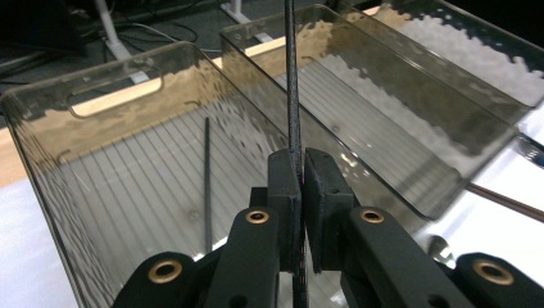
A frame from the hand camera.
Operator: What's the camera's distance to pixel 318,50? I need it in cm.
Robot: 39.5 cm
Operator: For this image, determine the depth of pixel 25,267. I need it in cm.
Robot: 20.2 cm
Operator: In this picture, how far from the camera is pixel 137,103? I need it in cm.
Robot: 27.9 cm
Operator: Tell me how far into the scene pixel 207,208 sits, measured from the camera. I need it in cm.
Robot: 24.5 cm
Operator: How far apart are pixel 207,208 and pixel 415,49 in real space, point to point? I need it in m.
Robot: 0.288 m
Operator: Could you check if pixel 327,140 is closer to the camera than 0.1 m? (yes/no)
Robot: no
